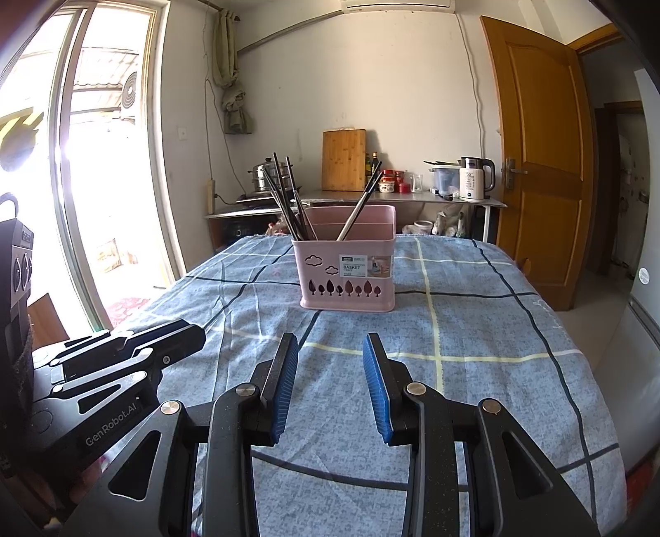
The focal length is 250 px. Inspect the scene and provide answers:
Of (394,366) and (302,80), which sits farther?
(302,80)

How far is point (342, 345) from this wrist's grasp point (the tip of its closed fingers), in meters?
0.187

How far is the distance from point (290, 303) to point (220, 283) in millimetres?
188

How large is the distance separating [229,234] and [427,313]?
165.8 cm

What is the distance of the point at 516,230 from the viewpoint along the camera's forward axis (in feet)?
3.927

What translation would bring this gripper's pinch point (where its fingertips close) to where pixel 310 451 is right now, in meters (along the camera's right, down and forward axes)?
(-0.017, 0.113, 0.052)

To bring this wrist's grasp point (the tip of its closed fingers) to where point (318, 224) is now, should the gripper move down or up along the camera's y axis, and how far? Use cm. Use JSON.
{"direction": "up", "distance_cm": 11.8}

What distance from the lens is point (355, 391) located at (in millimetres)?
241

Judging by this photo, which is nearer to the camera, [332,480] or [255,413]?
[255,413]

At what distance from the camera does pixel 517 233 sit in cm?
120.1

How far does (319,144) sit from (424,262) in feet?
4.895

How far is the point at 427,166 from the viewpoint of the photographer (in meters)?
1.519

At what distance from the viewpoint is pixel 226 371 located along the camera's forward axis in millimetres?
275

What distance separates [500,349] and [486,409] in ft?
0.847

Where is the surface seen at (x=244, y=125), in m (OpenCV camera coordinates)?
(-0.653, -1.183, 1.652)

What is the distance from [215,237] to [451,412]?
1839 millimetres

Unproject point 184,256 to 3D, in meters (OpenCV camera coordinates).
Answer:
(-0.922, -0.133, 1.441)

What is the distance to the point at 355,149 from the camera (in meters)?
1.554

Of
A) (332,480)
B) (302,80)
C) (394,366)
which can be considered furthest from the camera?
(302,80)

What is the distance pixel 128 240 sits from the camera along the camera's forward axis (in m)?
2.771

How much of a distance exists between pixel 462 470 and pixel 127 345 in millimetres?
260

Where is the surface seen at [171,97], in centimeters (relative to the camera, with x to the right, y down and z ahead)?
(-97.1, -111.3, 104.8)

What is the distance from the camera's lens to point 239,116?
1.585 metres

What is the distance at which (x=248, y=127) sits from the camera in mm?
1683

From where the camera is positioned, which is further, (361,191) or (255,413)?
(361,191)

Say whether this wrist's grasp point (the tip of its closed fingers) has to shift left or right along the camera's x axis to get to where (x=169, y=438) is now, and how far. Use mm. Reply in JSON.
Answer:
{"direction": "left", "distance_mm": 46}

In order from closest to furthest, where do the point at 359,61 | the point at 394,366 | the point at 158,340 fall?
the point at 394,366 < the point at 158,340 < the point at 359,61
